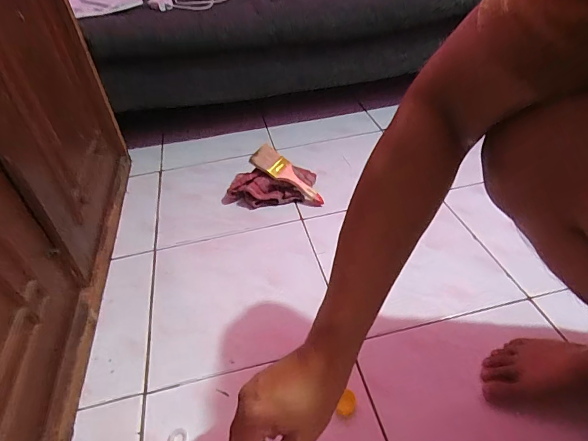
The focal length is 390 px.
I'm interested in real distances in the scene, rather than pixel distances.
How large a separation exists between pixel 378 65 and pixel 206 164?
52.9cm

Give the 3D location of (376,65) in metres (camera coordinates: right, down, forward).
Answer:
(0.219, -0.413, 1.033)

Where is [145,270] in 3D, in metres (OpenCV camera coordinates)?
(-0.291, 0.098, 0.760)

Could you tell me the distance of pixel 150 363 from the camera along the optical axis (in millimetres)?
570

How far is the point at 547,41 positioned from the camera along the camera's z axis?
24.5cm

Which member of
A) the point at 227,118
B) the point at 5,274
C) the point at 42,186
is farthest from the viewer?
the point at 227,118

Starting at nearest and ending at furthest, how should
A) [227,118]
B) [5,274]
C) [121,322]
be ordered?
[5,274] < [121,322] < [227,118]

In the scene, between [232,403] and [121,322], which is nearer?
[232,403]

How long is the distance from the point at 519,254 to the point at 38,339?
77.3 cm

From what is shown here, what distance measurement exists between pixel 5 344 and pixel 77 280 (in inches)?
8.17

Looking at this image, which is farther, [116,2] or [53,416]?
[116,2]

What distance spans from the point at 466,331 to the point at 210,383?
387mm

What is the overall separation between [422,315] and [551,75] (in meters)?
0.43

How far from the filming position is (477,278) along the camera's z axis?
2.159 feet

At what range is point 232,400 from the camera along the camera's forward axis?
0.53 meters

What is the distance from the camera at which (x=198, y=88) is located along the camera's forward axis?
1.00 metres

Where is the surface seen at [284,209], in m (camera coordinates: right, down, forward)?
(-0.021, -0.024, 0.848)

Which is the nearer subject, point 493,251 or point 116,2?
point 493,251

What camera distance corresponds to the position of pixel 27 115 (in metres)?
0.58

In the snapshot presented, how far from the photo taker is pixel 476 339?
0.57 meters

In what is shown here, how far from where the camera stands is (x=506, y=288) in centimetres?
64.4

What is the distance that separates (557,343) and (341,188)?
0.52 meters

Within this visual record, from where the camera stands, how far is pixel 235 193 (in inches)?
33.50
